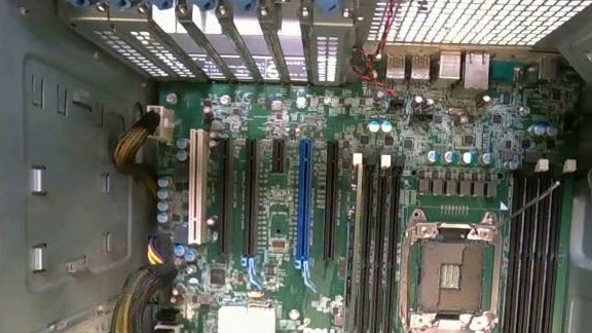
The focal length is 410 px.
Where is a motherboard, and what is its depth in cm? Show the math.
Position in the image: (322, 242)
Edge pixels: (158, 224), (567, 237)
Span in pixels = sqrt((567 - 158)^2 + (237 - 224)^2) = 409 px
Actual span: about 31.9 cm
Depth = focal length * actual span / span in pixels = 410 * 31.9 / 409 = 32.0 cm
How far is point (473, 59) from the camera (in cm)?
27.4
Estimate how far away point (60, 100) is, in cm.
20.7
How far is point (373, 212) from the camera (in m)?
0.311
